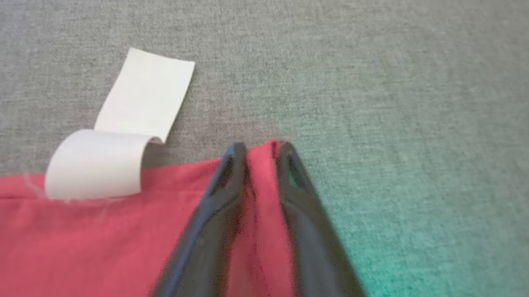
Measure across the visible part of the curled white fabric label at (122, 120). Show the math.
Real size ≈ 5.6 cm
Edges: (82, 199), (156, 55)
Apparent size = sqrt((156 - 82)^2 + (199 - 55)^2) = 162 px
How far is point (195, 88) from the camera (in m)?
0.108
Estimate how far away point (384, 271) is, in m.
0.090
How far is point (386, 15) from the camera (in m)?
0.127
